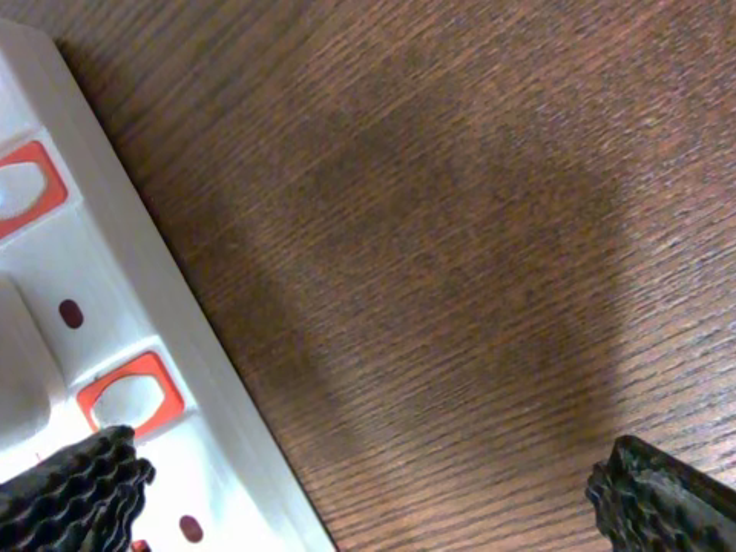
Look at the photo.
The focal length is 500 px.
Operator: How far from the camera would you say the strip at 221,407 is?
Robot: approx. 12 centimeters
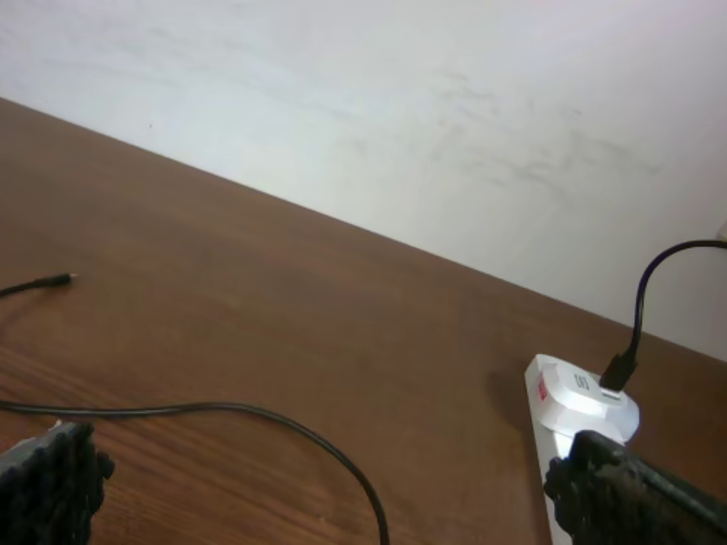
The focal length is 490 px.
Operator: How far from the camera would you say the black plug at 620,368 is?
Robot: approx. 37 centimeters
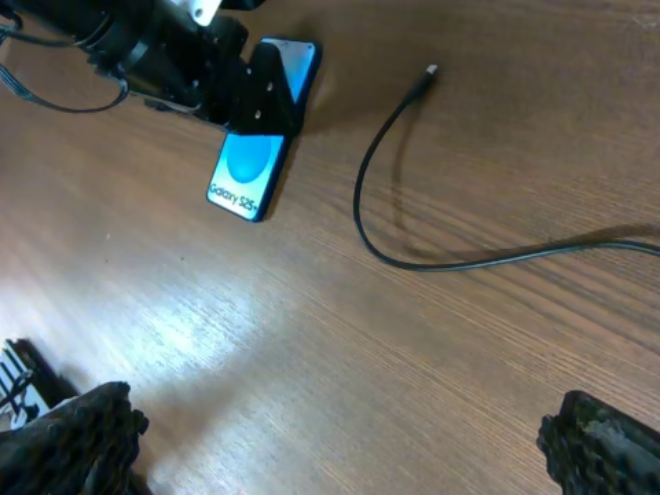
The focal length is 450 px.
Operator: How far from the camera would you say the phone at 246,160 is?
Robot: approx. 40 centimeters
